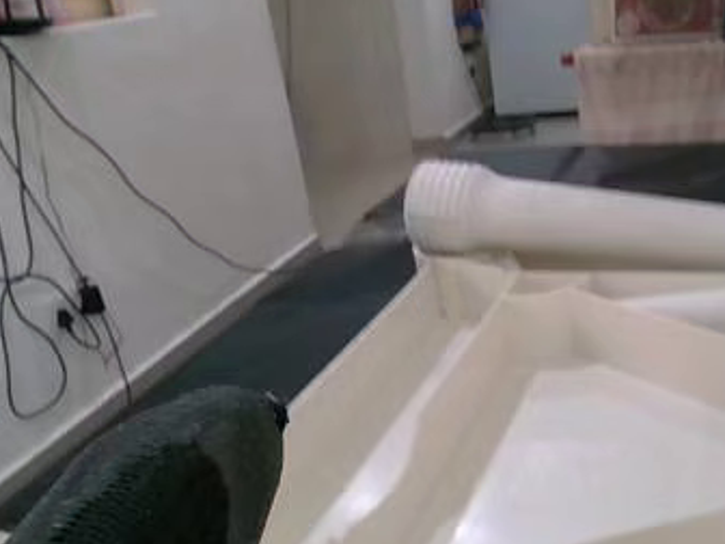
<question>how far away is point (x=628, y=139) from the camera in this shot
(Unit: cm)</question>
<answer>129.9 cm from the camera.</answer>
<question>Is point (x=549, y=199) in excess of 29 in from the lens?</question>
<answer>No</answer>
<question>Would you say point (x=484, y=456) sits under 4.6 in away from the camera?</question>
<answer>No</answer>
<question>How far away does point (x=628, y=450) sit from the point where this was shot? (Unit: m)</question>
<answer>The camera is 0.284 m from point (x=628, y=450).</answer>
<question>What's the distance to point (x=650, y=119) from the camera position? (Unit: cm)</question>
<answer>Close to 127.3 cm.</answer>
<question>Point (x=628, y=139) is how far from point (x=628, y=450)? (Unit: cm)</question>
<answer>109.7 cm</answer>
